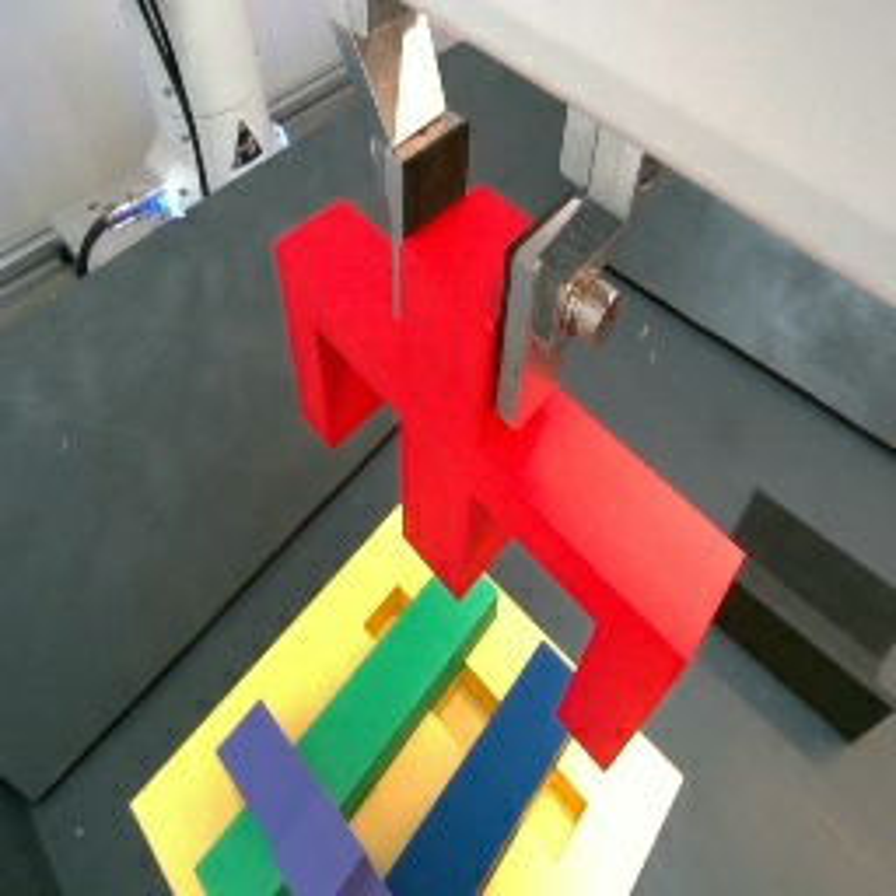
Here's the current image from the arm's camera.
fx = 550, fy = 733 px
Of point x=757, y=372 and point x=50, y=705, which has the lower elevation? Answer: Point x=757, y=372.
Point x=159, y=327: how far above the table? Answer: 12.6 centimetres.
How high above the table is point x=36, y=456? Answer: 11.5 centimetres.
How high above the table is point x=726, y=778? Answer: 0.0 centimetres.
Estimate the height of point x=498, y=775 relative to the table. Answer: 8.2 centimetres.
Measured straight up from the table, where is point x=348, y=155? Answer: 14.1 centimetres.
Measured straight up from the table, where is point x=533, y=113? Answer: 10.0 centimetres.
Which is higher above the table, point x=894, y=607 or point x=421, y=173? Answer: Point x=421, y=173.
